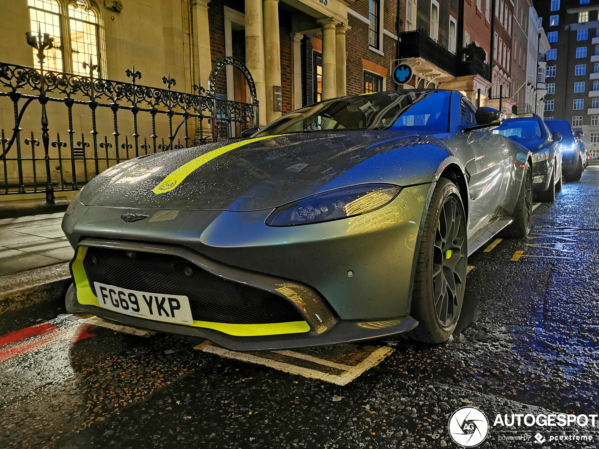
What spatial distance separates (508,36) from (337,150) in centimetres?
4421

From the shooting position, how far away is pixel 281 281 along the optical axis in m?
1.76

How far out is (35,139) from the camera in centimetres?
573

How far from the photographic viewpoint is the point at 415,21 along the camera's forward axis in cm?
2075

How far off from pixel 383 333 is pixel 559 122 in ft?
47.0

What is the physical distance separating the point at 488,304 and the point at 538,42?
69359mm

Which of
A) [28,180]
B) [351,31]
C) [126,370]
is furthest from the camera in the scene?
[351,31]

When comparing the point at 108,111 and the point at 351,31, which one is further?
the point at 351,31

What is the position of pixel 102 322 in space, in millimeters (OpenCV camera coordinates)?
(-1171, 583, 2764)

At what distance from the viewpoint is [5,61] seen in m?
8.06

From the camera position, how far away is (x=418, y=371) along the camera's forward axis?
6.46 ft

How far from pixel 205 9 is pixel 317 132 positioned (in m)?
8.74

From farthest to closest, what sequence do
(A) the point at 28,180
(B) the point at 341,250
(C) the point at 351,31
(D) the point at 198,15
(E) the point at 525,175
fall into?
1. (C) the point at 351,31
2. (D) the point at 198,15
3. (A) the point at 28,180
4. (E) the point at 525,175
5. (B) the point at 341,250

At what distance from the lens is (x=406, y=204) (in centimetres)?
190

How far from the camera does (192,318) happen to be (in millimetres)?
1864

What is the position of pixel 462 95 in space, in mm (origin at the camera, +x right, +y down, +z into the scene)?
(1270, -1002, 3619)

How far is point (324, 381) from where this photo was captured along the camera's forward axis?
191 cm

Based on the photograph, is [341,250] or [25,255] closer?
[341,250]

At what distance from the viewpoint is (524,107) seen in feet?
160

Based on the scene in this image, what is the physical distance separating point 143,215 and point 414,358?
1354mm

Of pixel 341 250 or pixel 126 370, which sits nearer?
pixel 341 250

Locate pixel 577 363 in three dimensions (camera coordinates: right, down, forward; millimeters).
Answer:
(1203, 603, 2014)

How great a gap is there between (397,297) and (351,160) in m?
0.64
